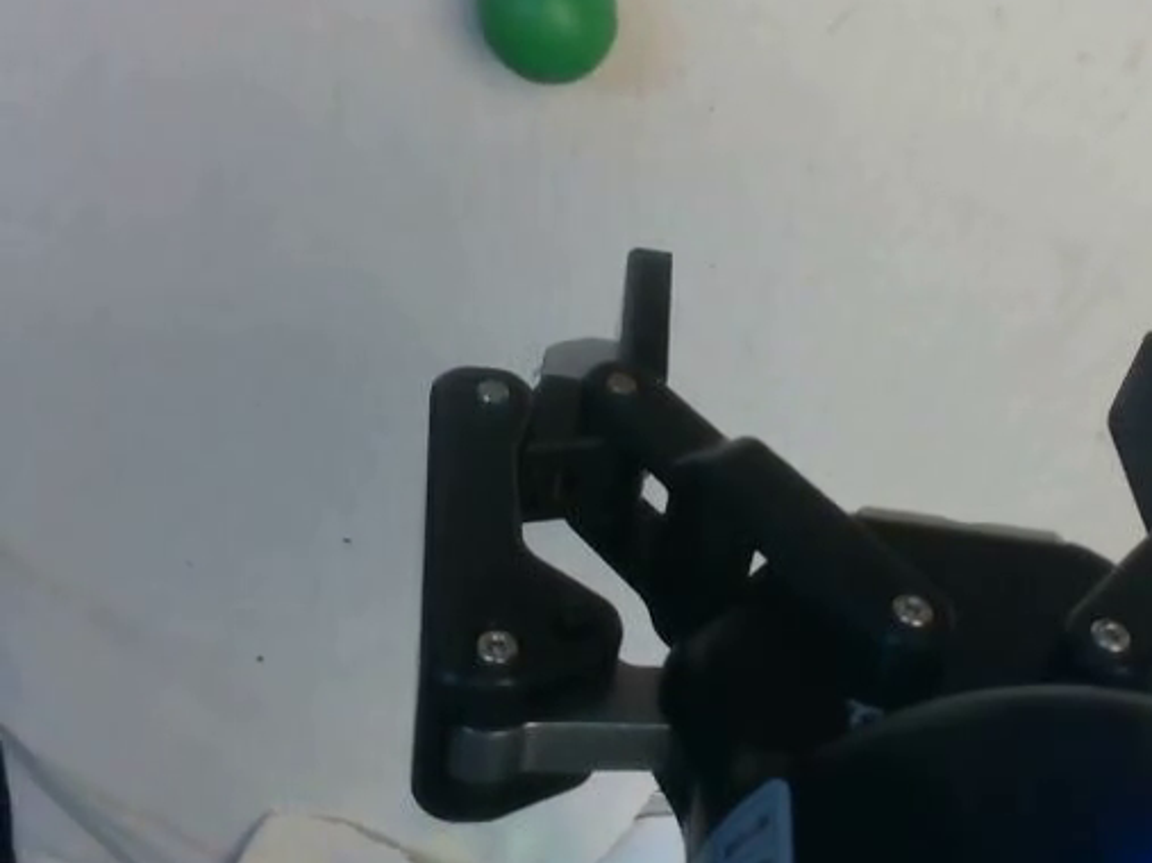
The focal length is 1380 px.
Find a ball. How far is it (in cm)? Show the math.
Pixel: (548, 7)
Endpoints: (476, 12), (616, 12)
Size in the image = 616 − 476 = 140 px
Real size ≈ 4.3 cm
Distance from the camera = focal length × real size ÷ size in the image = 1380 × 4.3 ÷ 140 = 42.4 cm
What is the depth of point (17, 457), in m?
0.568
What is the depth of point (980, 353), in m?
0.541
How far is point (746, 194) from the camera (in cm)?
49.8
